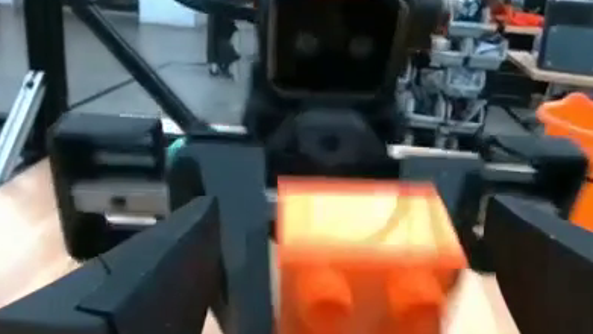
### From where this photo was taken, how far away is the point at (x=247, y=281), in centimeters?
13.1

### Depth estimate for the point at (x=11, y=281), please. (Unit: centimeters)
40.2

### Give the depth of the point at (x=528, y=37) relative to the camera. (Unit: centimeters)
232.1

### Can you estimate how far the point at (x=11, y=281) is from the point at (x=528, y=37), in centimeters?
246.2

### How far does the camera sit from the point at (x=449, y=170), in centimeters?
15.8

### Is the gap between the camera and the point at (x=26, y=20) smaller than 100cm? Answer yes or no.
Yes.

